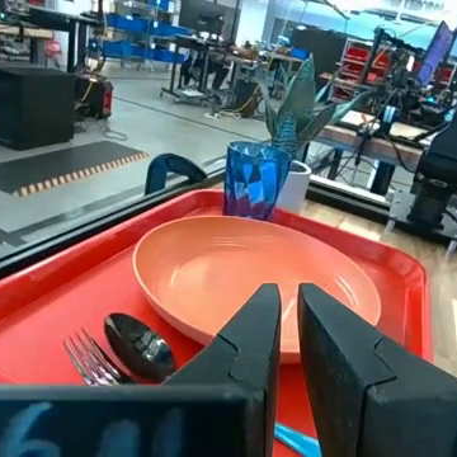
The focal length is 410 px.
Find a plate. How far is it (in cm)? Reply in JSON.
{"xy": [208, 255], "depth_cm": 47.5}
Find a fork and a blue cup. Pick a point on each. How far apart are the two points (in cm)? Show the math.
Fork: at (98, 370), depth ≈ 29.9 cm
Blue cup: at (257, 170), depth ≈ 52.3 cm
Offset in the image plane ≈ 21.3 cm
Depth offset = 52.3 − 29.9 = 22.4 cm
Total distance = √(offset in the image plane² + depth offset²) = √(21.3² + 22.4²) = 30.9 cm
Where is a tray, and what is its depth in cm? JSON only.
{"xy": [14, 321], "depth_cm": 32.5}
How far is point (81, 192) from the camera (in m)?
2.864
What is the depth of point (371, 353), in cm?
6.8
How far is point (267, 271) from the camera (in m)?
0.475
